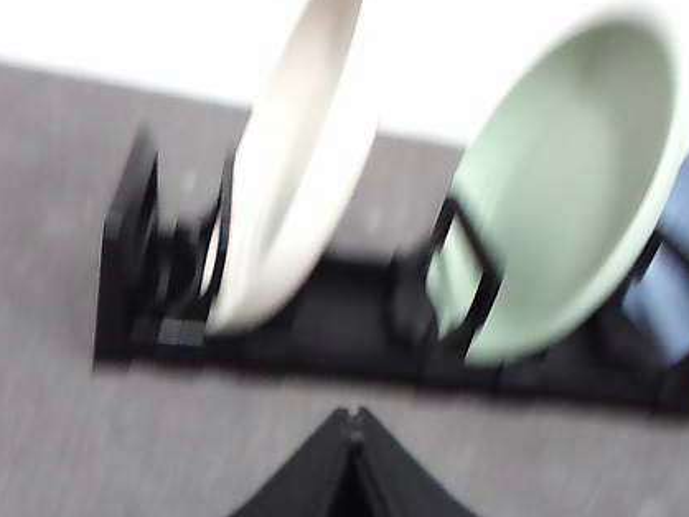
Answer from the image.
Depth-wise, of pixel 246,468 and pixel 506,139, the nearer is pixel 246,468.
Between pixel 350,73 and the long low black pronged rack @ 355,323, the one closer to the camera is pixel 350,73.
Between pixel 462,219 and pixel 279,300, the one more in the foreground is pixel 279,300.
Between pixel 407,486 and pixel 333,427, the one that lies farther from the camera is pixel 333,427.
